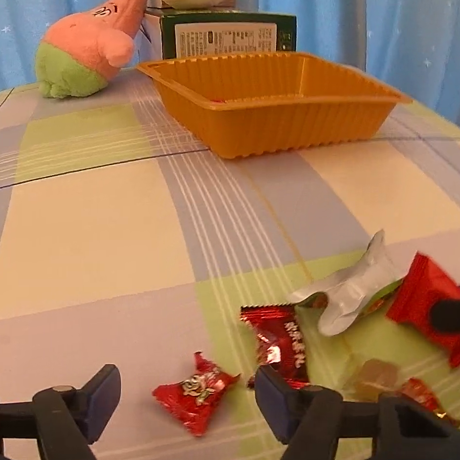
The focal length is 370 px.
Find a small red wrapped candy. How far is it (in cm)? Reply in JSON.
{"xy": [195, 399], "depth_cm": 16.8}
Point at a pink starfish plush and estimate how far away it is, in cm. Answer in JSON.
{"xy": [88, 46], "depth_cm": 44.0}
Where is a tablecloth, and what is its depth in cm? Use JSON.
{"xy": [80, 247], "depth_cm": 26.6}
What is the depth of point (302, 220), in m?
0.284
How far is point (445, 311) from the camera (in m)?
0.172
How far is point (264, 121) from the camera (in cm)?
30.3
